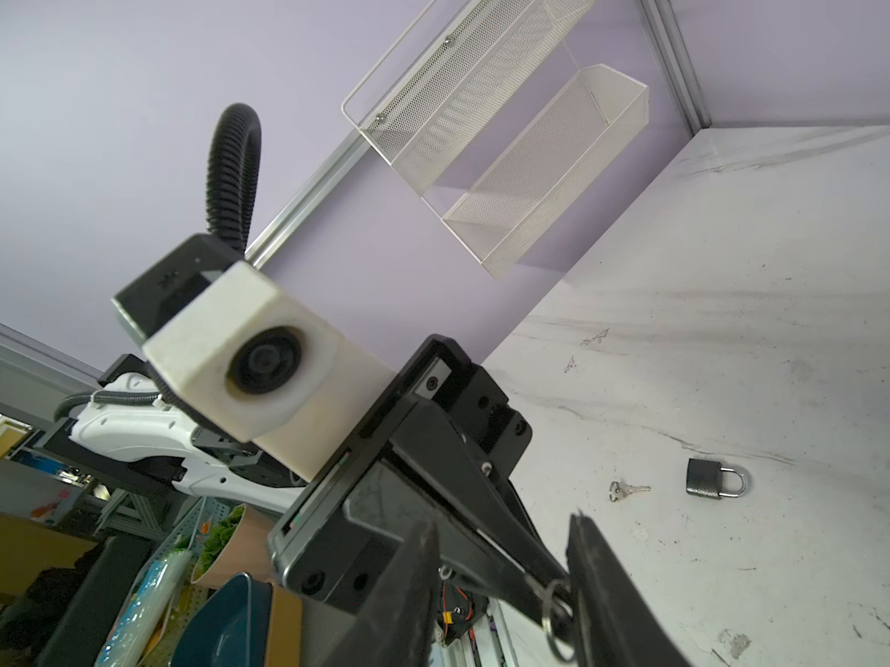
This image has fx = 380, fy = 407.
Operator: What direction, left or right, puts the gripper in line with the dark padlock at (714, 478)?
Robot: Right
Operator: Along the approach direction, how far must the gripper still advance to reach the dark padlock at (714, 478)? No need to be exact.
Robot: Approx. 0.19 metres
